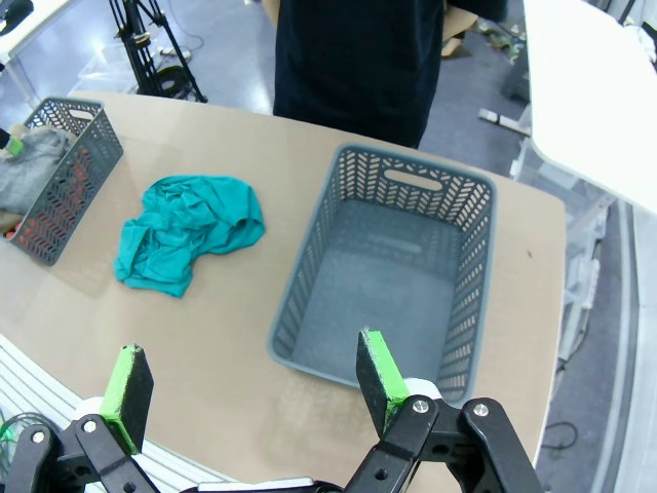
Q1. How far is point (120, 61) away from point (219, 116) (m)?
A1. 2.06 metres

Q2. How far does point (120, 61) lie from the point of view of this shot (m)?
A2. 2.00 metres

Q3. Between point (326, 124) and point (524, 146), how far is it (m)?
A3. 1.33 metres

